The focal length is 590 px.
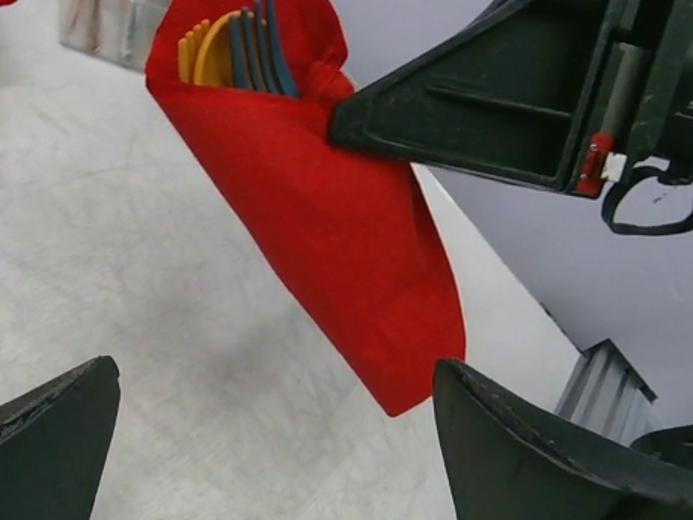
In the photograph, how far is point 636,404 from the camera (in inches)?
28.54

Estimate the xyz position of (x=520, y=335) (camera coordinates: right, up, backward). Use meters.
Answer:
(0.186, -0.082, -0.651)

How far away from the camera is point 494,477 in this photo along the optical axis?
104 mm

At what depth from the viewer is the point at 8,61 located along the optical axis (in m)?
0.423

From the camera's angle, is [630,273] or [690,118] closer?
[690,118]

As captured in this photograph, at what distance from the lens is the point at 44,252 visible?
355 millimetres

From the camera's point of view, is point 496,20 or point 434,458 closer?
point 496,20

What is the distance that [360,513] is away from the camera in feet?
1.286

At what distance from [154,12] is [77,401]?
419 mm

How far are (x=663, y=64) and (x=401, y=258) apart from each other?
0.347ft

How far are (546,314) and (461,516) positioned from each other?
626 millimetres

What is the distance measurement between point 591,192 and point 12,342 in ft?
0.967

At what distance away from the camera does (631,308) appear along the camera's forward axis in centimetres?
73.2

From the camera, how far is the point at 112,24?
470 millimetres

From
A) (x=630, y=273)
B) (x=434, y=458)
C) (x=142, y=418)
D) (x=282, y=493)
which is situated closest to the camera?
(x=142, y=418)

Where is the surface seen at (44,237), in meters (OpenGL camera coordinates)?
(-0.191, 0.015, -0.361)

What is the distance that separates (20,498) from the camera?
0.090 m

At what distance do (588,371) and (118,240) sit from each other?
550 mm

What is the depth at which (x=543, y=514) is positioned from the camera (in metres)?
0.084

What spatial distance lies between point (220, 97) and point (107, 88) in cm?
33.7

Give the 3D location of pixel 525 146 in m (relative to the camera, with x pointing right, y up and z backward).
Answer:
(0.062, 0.039, -0.217)

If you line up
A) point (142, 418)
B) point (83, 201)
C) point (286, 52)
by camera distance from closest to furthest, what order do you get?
point (286, 52) → point (142, 418) → point (83, 201)

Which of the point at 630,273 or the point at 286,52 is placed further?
the point at 630,273
